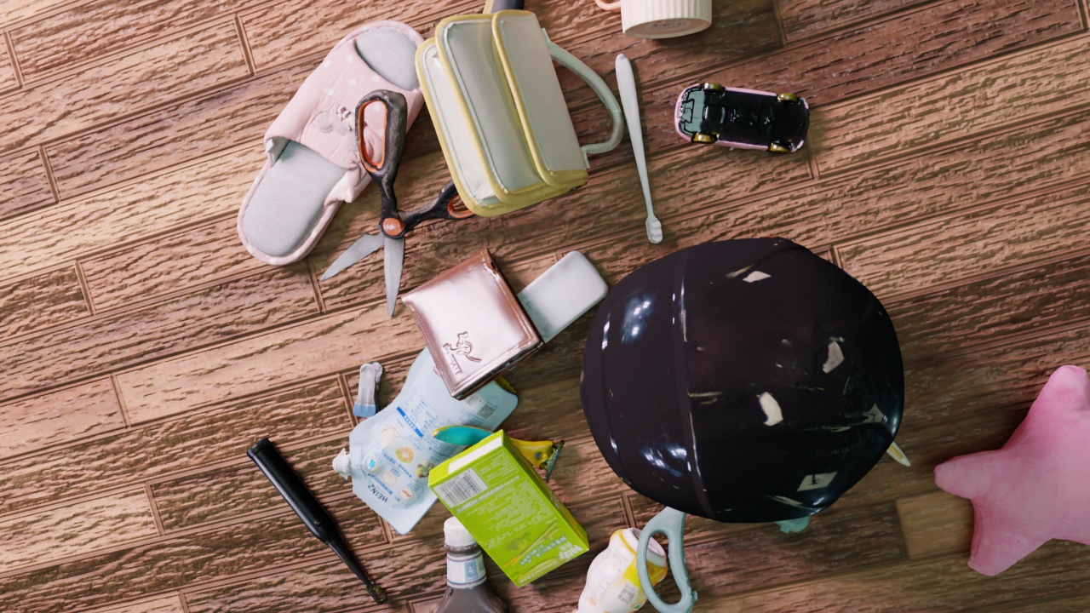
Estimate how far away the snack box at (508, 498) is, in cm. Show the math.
Opposite edges: (460, 452), (553, 569)
Actual size across the view ~ 14.5 cm
Apparent size = sqrt((553 - 460)**2 + (569 - 452)**2) = 149 px
Focal length ~ 780 px
Distance = focal length * actual size / apparent size = 780 * 14.5 / 149 = 75.9 cm
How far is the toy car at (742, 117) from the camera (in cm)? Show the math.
Opposite edges: (675, 108), (808, 126)
Actual size across the view ~ 12.3 cm
Apparent size = sqrt((808 - 675)**2 + (126 - 108)**2) = 134 px
Distance = focal length * actual size / apparent size = 780 * 12.3 / 134 = 71.6 cm
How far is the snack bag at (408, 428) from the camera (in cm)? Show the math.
Opposite edges: (497, 382), (381, 517)
Actual size across the view ~ 17.8 cm
Apparent size = sqrt((497 - 381)**2 + (517 - 382)**2) = 178 px
Distance = focal length * actual size / apparent size = 780 * 17.8 / 178 = 78.0 cm
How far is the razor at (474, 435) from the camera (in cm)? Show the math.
Opposite edges: (436, 429), (552, 472)
Actual size across the view ~ 12.0 cm
Apparent size = sqrt((552 - 436)**2 + (472 - 429)**2) = 124 px
Distance = focal length * actual size / apparent size = 780 * 12.0 / 124 = 75.5 cm
